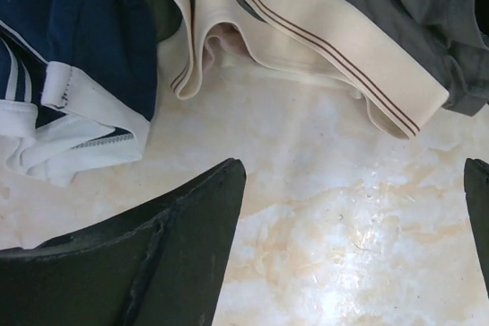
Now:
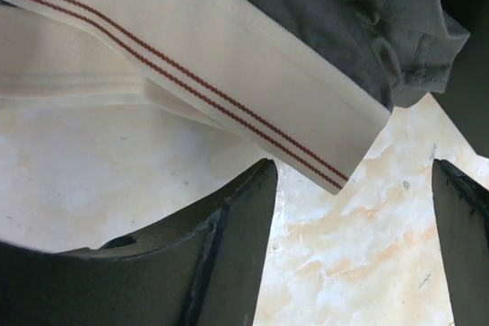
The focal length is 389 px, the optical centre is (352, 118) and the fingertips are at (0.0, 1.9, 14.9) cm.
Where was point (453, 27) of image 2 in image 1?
out of view
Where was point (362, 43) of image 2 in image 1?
[436, 53]
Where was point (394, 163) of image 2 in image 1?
[460, 158]
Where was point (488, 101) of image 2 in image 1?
out of view
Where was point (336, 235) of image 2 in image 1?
[412, 201]
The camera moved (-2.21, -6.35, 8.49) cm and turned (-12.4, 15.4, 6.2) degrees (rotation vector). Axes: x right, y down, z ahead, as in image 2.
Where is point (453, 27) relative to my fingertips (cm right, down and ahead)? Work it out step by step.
In image 1: out of view, so can't triangulate
Depth by eye ≈ 14.1 cm
Right of the camera = (x − centre x) × depth ÷ focal length = (453 − 352) × 14.1 ÷ 389 = 3.7 cm
Down from the camera = (y − centre y) × depth ÷ focal length = (27 − 118) × 14.1 ÷ 389 = -3.3 cm
From the fingertips = (right, down, depth) − fingertips = (3.7, -3.3, 14.1) − (0.0, 1.9, 14.9) = (3.7, -5.2, -0.8) cm
Is that point where the fingertips would close? no
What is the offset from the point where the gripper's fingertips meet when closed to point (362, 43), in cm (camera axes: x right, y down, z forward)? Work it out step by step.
In image 1: (436, 53)
Lens distortion: small
With the camera's turn undone = (436, 53) rotated by (12.4, -15.4, -6.2) degrees = (319, -40)
Parallax in y = -40 − 43 = -83 px
Pixels from centre = -40 − 118 = -158 px
Depth = (focal length × move down − pixels from centre × move ahead) ÷ parallax = (389 × (-6.35) − (-158) × 8.49) ÷ (-83) = (-2470.15 − (-1341.42)) ÷ (-83) = -1128.73 ÷ (-83) = 13.6 cm
Right of the camera = (x − centre x) × depth ÷ focal length = (362 − 352) × 13.6 ÷ 389 = 0.3 cm
Down from the camera = (y − centre y) × depth ÷ focal length = (43 − 118) × 13.6 ÷ 389 = -2.6 cm
From the fingertips = (right, down, depth) − fingertips = (0.3, -2.6, 13.6) − (0.0, 1.9, 14.9) = (0.3, -4.5, -1.3) cm
Is that point where the fingertips would close? no
